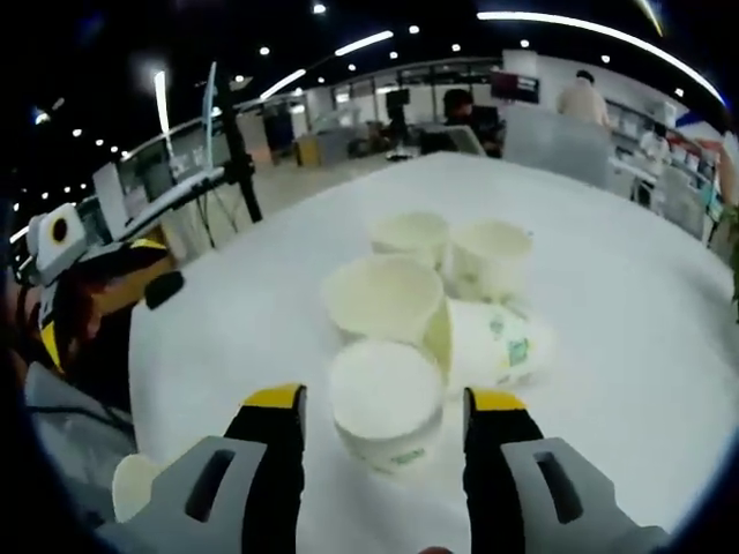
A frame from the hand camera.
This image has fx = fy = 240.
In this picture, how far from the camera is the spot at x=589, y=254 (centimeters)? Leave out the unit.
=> 28.0
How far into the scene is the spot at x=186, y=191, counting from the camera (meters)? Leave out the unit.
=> 0.347
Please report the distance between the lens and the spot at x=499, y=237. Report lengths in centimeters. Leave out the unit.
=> 18.3
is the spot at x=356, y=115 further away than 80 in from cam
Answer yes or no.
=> yes
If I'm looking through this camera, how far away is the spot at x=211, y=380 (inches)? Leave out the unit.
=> 7.4
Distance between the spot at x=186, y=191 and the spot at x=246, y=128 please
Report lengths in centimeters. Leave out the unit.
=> 628.9
